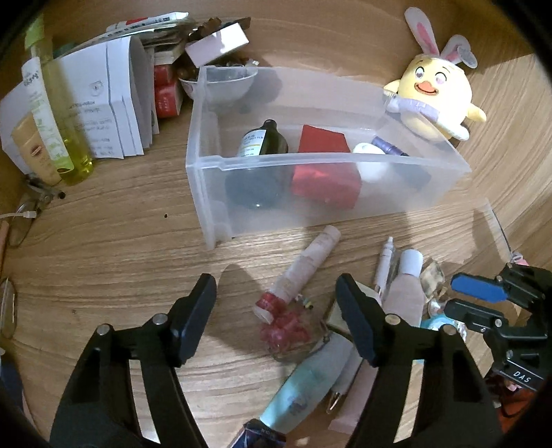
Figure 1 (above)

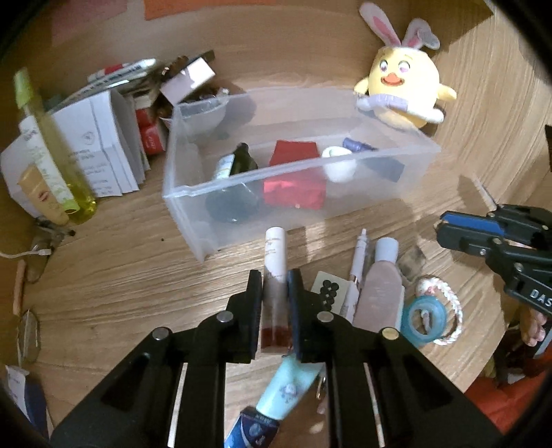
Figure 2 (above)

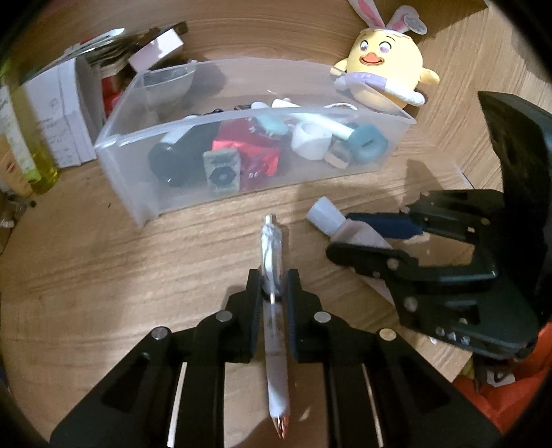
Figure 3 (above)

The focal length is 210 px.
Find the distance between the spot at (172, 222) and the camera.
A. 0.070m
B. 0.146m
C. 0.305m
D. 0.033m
B.
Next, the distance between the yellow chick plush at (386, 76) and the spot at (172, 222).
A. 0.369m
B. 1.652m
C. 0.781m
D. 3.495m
A.
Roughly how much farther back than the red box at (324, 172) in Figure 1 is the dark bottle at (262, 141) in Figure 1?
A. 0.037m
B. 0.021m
A.
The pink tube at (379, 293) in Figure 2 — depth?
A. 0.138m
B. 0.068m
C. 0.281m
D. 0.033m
A.
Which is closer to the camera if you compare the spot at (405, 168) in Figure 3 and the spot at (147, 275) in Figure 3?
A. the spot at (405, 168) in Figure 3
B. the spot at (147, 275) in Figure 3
B.
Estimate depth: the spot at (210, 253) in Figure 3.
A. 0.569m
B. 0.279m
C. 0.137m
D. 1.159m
C.
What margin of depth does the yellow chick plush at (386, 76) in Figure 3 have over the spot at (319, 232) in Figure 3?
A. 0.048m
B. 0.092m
B.
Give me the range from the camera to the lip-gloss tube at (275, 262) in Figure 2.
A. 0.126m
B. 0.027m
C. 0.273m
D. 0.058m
A.
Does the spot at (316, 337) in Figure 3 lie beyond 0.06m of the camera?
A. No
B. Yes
B.
